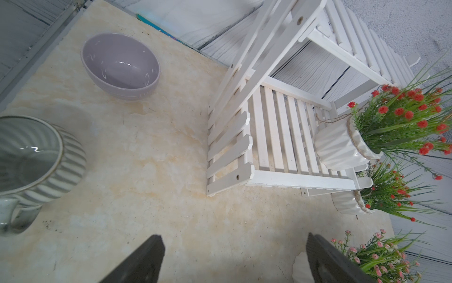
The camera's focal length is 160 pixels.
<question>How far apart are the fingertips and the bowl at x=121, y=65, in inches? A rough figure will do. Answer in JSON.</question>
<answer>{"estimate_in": 15}</answer>
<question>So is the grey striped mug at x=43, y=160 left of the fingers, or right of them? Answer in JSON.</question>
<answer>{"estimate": "left"}</answer>
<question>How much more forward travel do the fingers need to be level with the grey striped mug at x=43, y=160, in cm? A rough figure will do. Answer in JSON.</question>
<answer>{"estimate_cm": 13}</answer>
